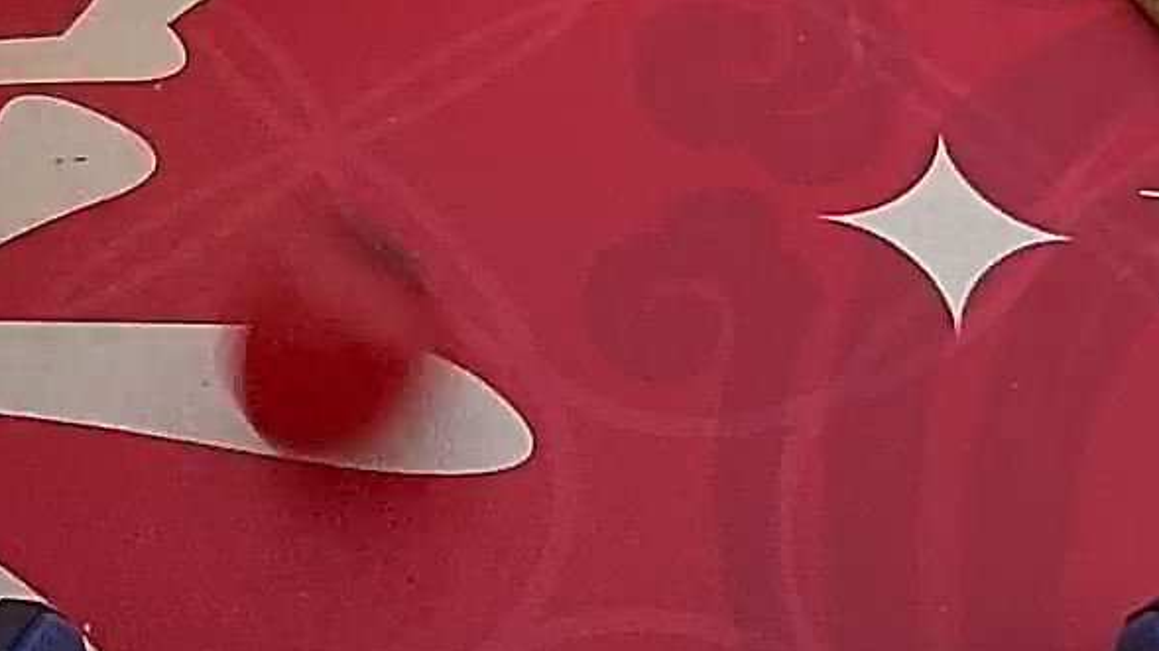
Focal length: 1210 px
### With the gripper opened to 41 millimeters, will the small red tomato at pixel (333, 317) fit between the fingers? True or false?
True

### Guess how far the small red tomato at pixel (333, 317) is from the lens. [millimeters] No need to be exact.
About 137 millimeters

